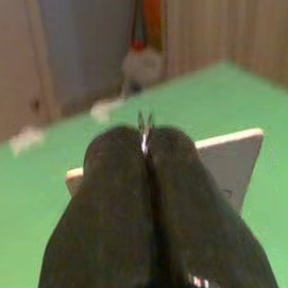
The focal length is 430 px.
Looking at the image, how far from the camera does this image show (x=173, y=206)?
2.68 inches

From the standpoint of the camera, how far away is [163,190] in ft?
0.24

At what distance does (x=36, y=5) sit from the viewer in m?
1.09

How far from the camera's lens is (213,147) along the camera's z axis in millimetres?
110

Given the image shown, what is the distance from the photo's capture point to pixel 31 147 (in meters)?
0.55

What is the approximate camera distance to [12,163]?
1.727 feet

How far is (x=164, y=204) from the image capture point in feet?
0.23
